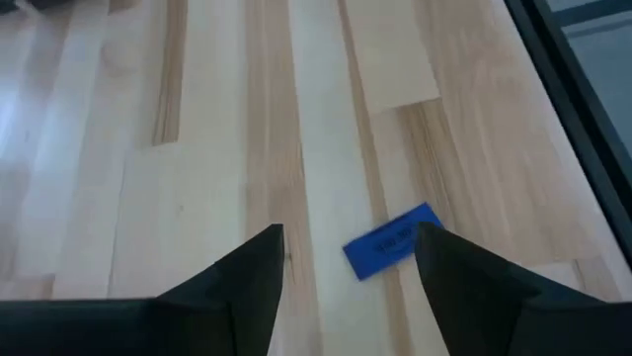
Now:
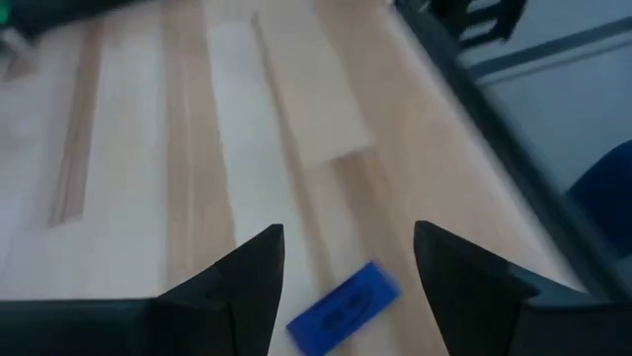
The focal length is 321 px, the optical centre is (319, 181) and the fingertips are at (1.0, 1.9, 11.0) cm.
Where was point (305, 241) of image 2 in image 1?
[366, 179]
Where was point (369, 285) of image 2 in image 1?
[419, 222]
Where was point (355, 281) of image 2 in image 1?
[407, 217]
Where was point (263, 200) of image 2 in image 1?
[330, 139]
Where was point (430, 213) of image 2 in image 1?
[486, 163]
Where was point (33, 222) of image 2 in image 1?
[139, 142]
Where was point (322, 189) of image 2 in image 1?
[385, 133]
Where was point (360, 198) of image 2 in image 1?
[421, 145]
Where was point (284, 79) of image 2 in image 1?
[359, 26]
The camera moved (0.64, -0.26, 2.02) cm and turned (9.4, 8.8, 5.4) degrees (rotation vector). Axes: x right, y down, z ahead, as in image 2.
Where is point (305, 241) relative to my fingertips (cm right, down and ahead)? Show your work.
Same point in image 1: (366, 179)
Lens distortion: small, but the point shifts too little to triangulate reliably
Depth ≈ 15.9 cm
Right of the camera = (x - centre x) * depth / focal length = (305 - 319) * 15.9 / 321 = -0.7 cm
Down from the camera = (y - centre y) * depth / focal length = (241 - 181) * 15.9 / 321 = 3.0 cm
Offset = (right, down, depth) - fingertips = (-0.7, 3.0, 15.9) - (1.0, 1.9, 11.0) = (-1.7, 1.1, 4.9) cm
Between the fingers? no
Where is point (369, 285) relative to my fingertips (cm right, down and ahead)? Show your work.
Same point in image 1: (419, 222)
Lens distortion: small
Without the rotation = (419, 222) rotated by (-9.4, -8.8, -5.4) degrees = (375, 267)
Disparity in y = 267 - 285 = -18 px
Pixels from centre = 267 - 181 = 86 px
Depth = (focal length * move down - pixels from centre * move ahead) / disparity = (321 * (-0.26) - 86 * 2.02) / (-18) = (-83.46 - 173.72) / (-18) = -257.18 / (-18) = 14.3 cm
Right of the camera = (x - centre x) * depth / focal length = (369 - 319) * 14.3 / 321 = 2.2 cm
Down from the camera = (y - centre y) * depth / focal length = (285 - 181) * 14.3 / 321 = 4.6 cm
Offset = (right, down, depth) - fingertips = (2.2, 4.6, 14.3) - (1.0, 1.9, 11.0) = (1.2, 2.7, 3.3) cm
Between the fingers? no
